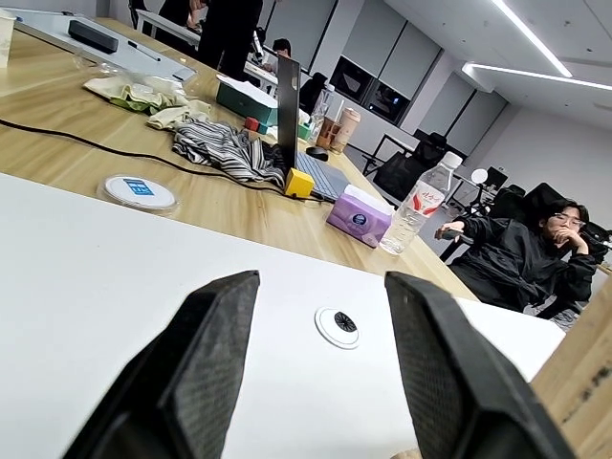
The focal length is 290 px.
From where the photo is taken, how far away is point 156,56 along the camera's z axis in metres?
1.060

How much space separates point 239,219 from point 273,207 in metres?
0.105

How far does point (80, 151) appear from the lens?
15.14 inches

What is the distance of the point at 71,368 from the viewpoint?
7.12 inches

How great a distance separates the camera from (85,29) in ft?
2.534

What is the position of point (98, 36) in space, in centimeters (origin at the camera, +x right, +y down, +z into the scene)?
(-60.5, -60.1, 79.7)

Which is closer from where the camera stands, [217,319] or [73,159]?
[217,319]

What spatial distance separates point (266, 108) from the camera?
92.1 centimetres

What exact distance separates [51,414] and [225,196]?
36.7 cm

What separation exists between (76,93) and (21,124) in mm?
192

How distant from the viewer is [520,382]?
5.5cm

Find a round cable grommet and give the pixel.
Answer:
[336, 324]

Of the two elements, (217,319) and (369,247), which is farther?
(369,247)

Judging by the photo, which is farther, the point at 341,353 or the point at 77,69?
the point at 77,69

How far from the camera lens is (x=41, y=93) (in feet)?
1.497

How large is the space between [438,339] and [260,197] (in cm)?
50.8

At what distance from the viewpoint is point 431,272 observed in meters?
0.659

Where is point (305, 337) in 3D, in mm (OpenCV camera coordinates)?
(-11, 86, 296)
